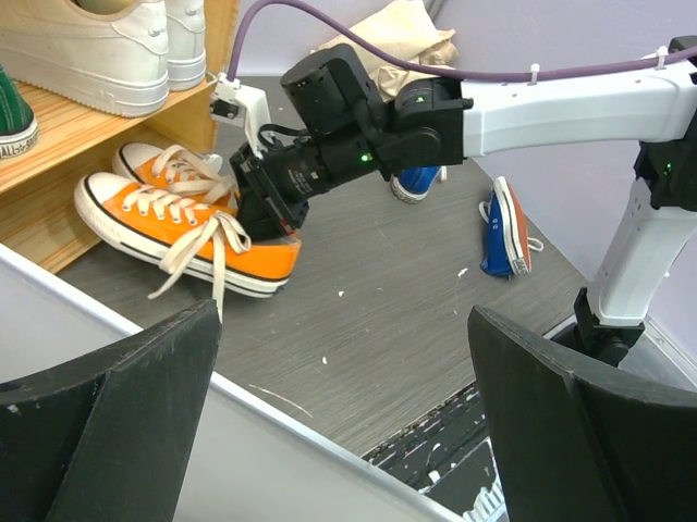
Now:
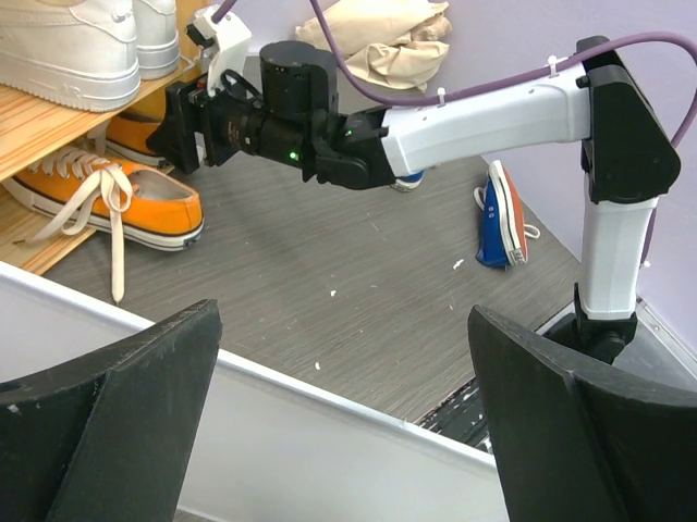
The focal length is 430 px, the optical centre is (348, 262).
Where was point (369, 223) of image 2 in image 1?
[377, 231]
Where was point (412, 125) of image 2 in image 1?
moved
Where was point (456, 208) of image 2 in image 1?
[462, 220]
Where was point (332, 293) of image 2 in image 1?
[340, 293]
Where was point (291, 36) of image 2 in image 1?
[306, 56]
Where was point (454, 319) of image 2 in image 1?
[459, 323]
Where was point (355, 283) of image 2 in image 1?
[362, 285]
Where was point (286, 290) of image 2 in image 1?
[296, 290]
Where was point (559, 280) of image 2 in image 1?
[562, 291]
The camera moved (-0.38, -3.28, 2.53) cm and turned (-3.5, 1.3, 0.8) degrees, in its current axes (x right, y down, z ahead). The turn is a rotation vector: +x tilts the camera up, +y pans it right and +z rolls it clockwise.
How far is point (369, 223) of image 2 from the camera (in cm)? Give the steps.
In image 1: (377, 231)
Lens distortion: small
Corrected for the turn = (377, 231) rotated by (3.5, -1.3, -0.8) degrees = (367, 204)
Parallax in y = 204 - 223 = -19 px
Pixels from centre = 204 - 262 = -58 px
Depth = (focal length × move down - pixels from centre × move ahead) / parallax = (430 × (-3.28) - (-58) × 2.53) / (-19) = (-1410.4 - (-146.74)) / (-19) = -1263.66 / (-19) = 66.5 cm
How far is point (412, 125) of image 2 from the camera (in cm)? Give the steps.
In image 1: it moved, so can't triangulate
Depth by eye ≈ 39.6 cm
